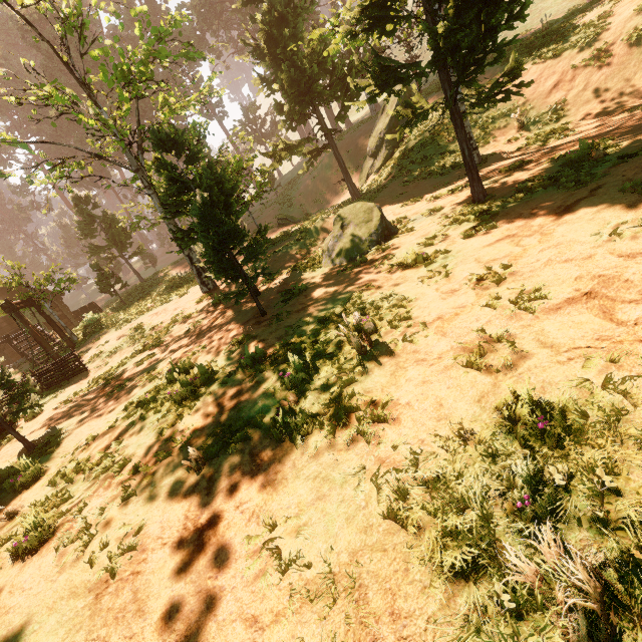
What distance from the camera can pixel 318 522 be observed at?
3127 mm

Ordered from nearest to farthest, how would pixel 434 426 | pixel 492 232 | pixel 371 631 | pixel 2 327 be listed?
1. pixel 371 631
2. pixel 434 426
3. pixel 492 232
4. pixel 2 327

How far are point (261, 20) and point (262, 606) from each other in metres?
22.0

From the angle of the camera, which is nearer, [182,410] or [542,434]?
[542,434]

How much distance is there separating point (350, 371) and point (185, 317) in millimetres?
11239

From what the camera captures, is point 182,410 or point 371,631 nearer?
point 371,631

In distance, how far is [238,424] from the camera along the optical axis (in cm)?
504

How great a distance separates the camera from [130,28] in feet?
127

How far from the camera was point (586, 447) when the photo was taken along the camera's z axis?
2.60 meters

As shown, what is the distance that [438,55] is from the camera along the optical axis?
25.2ft

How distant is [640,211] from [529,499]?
18.2ft

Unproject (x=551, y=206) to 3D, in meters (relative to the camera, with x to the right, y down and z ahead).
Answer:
(5.03, -2.51, 7.01)

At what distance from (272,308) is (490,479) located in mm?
7925

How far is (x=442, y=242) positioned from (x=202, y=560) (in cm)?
793

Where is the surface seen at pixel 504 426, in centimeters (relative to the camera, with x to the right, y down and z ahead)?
(176, 102, 309)

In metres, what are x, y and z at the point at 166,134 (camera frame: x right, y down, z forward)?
(-4.72, -5.67, 9.78)

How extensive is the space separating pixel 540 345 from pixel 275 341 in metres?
5.17

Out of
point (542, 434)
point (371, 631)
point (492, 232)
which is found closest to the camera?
point (371, 631)

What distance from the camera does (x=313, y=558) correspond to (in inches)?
112

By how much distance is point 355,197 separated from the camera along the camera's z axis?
21297mm

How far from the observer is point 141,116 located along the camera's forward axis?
39.1 m

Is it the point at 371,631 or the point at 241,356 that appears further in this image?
the point at 241,356

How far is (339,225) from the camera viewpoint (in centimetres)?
1171
